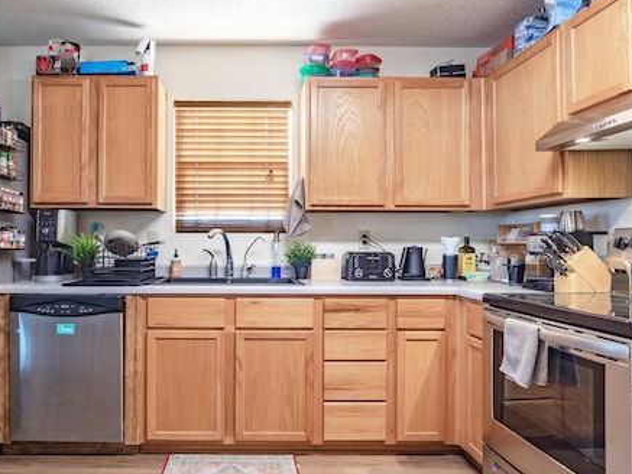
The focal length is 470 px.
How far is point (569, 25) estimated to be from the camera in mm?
2271

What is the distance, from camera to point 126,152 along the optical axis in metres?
2.75

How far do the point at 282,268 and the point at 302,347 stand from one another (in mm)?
740

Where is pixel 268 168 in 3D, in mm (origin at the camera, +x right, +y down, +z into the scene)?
(-339, -471, 3250)

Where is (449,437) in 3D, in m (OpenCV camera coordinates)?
(0.70, 1.08, 2.58)

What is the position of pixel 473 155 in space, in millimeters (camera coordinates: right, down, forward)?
(947, -494, 3008)

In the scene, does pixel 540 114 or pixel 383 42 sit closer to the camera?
pixel 540 114

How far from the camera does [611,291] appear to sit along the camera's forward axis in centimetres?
227

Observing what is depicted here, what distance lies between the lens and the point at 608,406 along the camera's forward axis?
4.77ft

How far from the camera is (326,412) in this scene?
8.25 feet

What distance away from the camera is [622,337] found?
1.42m

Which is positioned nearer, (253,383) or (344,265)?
(253,383)

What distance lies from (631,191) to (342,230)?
5.14 feet

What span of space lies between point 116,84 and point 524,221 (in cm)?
269

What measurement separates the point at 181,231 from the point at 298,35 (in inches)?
58.9

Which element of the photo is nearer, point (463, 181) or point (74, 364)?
point (74, 364)

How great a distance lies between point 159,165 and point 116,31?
913mm

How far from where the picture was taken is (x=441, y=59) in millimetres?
3377

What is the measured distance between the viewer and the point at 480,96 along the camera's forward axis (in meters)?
3.00

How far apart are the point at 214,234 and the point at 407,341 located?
1380mm

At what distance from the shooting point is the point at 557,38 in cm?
233
